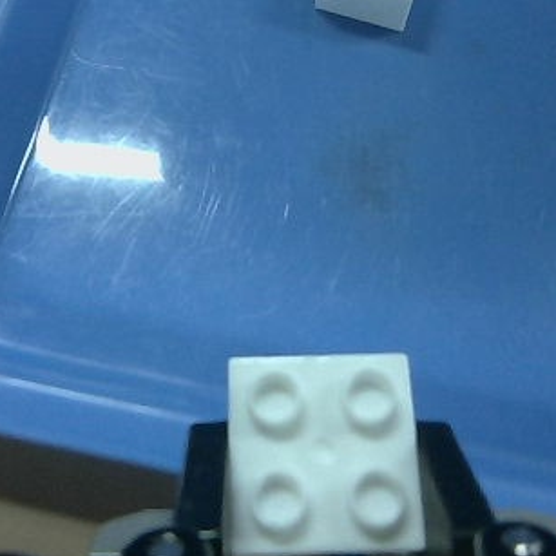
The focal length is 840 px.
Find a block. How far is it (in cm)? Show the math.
Position in the image: (323, 448)
Endpoints: (321, 357), (326, 553)
Apparent span = sqrt((326 - 321)^2 + (553 - 357)^2) = 196 px
True span ≈ 3.0 cm
Depth = focal length * true span / apparent span = 840 * 3.0 / 196 = 12.9 cm
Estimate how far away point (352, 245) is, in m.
0.26
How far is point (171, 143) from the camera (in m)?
0.27
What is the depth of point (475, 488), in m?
0.13
